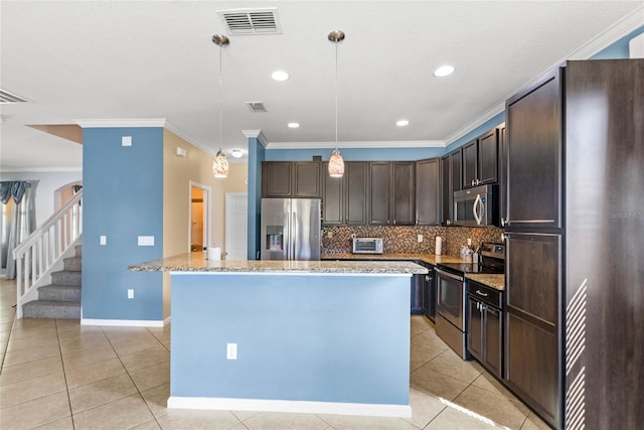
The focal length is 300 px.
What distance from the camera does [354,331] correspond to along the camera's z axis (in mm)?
2277

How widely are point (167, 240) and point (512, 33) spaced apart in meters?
4.42

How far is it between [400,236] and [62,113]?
16.6ft

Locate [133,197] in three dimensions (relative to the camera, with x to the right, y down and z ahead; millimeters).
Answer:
(-2596, -235, 4141)

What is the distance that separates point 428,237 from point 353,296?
3.23m

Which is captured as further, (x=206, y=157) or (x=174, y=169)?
(x=206, y=157)

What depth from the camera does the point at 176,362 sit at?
2.34m

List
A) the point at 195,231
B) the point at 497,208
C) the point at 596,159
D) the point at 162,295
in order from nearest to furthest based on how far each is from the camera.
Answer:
the point at 596,159 < the point at 497,208 < the point at 162,295 < the point at 195,231

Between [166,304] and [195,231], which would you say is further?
[195,231]

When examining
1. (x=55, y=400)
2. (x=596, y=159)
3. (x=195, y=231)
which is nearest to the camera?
(x=596, y=159)

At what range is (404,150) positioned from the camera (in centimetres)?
516

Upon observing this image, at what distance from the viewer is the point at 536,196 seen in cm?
208

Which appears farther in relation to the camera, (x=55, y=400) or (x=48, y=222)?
(x=48, y=222)

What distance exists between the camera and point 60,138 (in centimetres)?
511

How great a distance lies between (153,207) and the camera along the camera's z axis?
4137mm

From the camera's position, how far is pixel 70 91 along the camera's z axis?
314 cm

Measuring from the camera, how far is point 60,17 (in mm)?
2010

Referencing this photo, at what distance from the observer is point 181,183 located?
468 cm

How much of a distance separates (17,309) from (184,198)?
2.90m

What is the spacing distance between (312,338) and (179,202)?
331cm

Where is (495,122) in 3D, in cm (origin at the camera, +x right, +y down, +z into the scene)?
(210, -112, 364)

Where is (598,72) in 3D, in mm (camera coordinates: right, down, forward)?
(1678, -868, 1828)

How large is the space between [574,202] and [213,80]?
3.05 meters
